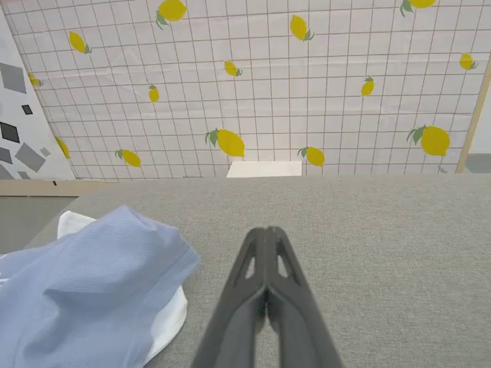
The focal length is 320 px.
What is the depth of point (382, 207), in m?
0.37
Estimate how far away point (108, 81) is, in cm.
90.8
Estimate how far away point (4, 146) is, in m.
1.09
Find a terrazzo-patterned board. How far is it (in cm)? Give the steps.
Location: (318, 72)
Edge pixels: (34, 86), (482, 86)
Apparent size = 482 - 34 = 448 px
Real size ≈ 125.9 cm
Depth = focal length × real size / apparent size = 320 × 125.9 / 448 = 89.9 cm
